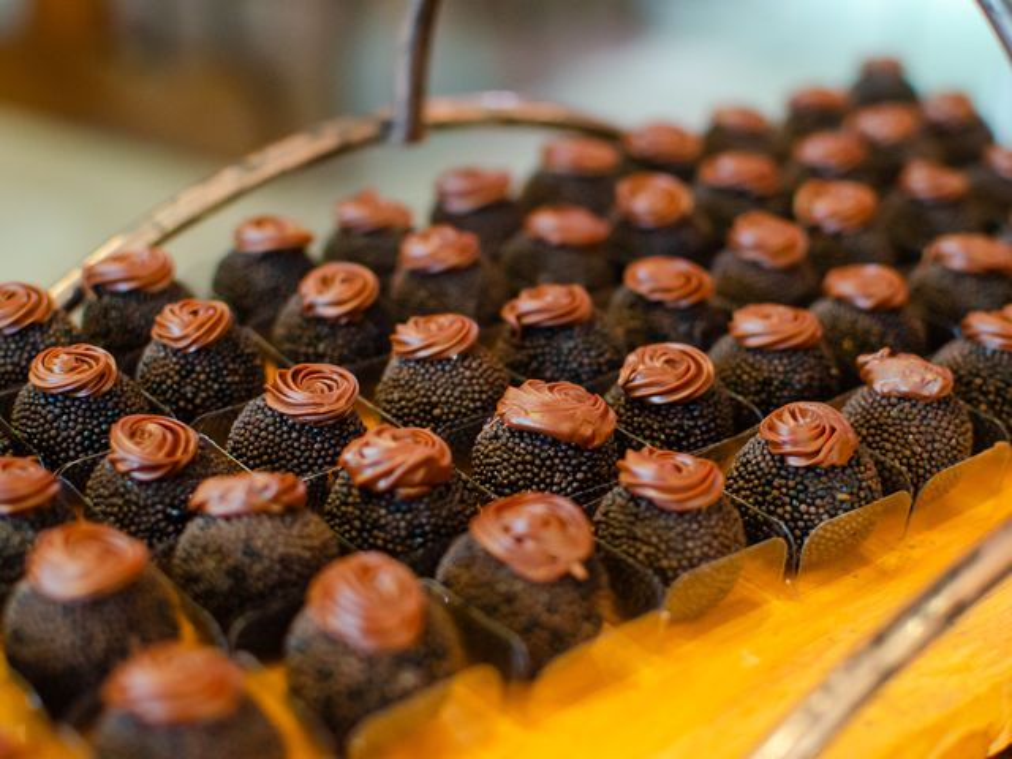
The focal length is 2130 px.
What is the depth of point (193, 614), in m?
0.386
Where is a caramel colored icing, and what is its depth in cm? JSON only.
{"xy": [174, 685], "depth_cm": 34.0}
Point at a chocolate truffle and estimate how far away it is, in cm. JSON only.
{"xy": [367, 641], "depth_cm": 35.9}
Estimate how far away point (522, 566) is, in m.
0.383
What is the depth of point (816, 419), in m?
0.434
